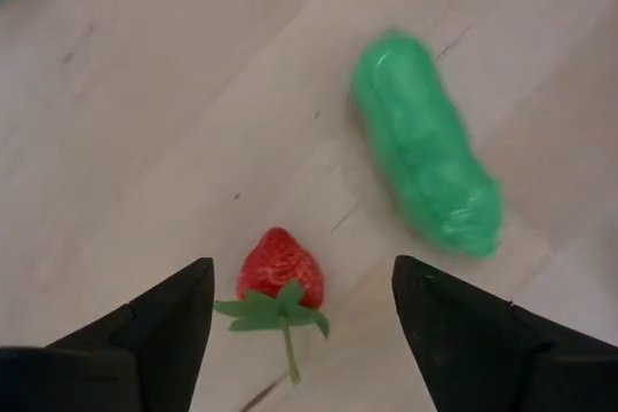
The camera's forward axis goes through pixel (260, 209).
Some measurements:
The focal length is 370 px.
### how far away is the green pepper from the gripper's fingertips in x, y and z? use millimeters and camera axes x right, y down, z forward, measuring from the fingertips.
[44, -41, 13]

